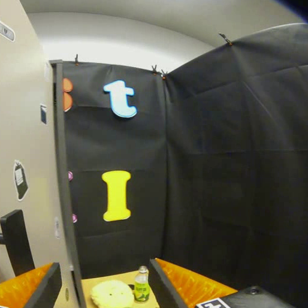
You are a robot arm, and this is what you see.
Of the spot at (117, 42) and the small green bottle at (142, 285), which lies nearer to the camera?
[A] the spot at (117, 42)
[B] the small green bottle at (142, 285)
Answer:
B
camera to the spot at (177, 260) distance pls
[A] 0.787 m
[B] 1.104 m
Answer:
B
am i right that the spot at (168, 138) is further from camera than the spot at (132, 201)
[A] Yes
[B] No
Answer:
A
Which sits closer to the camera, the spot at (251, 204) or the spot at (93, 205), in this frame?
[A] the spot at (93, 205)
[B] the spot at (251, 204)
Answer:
B
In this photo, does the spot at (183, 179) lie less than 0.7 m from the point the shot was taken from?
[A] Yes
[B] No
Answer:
B
